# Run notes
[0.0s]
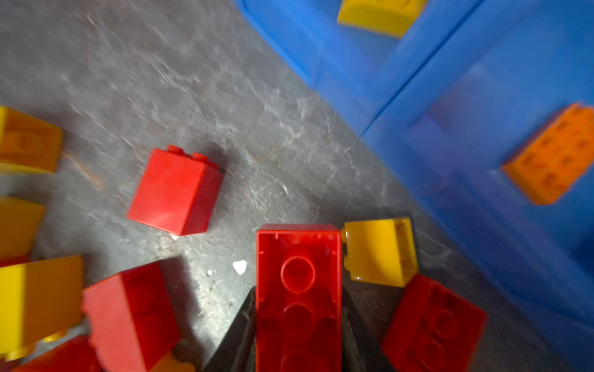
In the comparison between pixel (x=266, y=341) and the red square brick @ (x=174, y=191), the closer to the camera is pixel (x=266, y=341).
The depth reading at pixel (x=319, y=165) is 146 mm.
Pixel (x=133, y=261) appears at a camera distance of 138 mm.
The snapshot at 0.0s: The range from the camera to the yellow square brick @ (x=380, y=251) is 113 mm.
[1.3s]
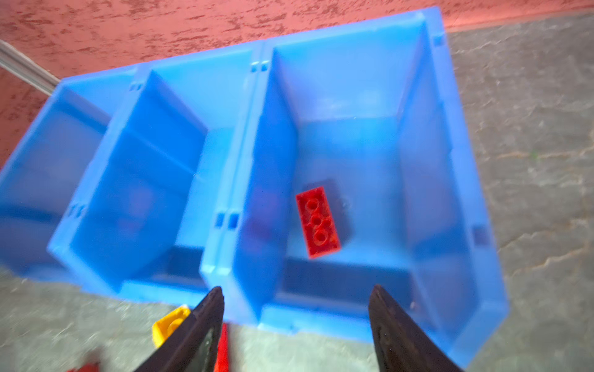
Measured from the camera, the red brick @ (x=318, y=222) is 218 mm away.
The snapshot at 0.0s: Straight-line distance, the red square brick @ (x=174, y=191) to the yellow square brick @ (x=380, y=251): 115 mm.
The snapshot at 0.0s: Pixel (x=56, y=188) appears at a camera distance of 146 mm.
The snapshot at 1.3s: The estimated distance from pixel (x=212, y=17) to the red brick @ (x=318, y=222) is 368 mm.
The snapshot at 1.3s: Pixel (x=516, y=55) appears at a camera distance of 256 mm.
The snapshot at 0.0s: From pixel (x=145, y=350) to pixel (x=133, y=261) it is 55 mm.
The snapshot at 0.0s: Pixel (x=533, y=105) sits 147 mm from the camera.
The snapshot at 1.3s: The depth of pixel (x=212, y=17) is 354 mm.
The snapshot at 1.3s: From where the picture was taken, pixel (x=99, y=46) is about 444 mm away.
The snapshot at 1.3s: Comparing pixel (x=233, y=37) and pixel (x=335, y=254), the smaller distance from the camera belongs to pixel (x=335, y=254).
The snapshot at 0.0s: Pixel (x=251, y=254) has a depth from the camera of 138 mm.
